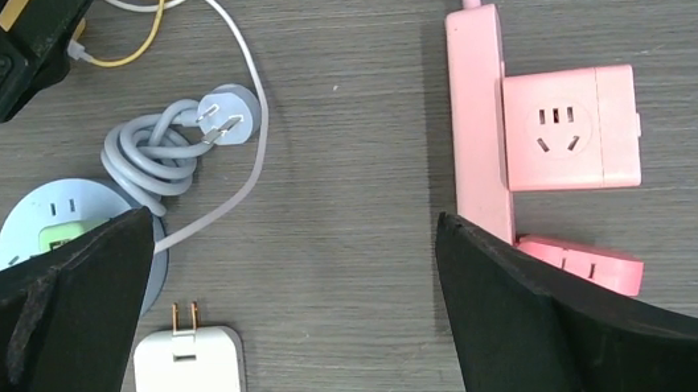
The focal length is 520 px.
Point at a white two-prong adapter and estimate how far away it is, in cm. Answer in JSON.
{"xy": [188, 370], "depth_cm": 31.1}
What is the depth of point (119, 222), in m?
0.131
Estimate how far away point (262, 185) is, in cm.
33.2
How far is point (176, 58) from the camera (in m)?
0.345
